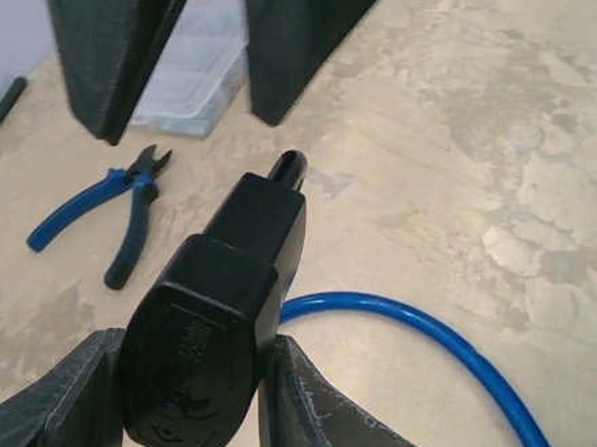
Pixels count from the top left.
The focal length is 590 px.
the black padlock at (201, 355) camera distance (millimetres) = 112
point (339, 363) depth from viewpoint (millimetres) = 374
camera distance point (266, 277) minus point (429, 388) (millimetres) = -235
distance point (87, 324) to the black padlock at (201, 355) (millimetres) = 364
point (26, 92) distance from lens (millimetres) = 691
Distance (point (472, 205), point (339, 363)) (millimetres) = 149
